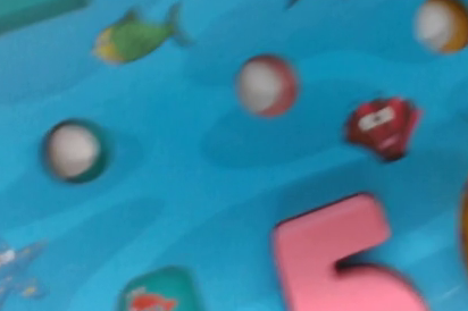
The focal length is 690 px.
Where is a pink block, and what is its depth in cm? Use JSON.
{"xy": [327, 297], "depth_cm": 13.1}
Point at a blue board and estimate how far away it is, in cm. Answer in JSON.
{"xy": [198, 184], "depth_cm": 13.4}
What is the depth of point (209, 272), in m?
0.135
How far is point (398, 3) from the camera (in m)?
0.139
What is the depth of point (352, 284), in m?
0.132
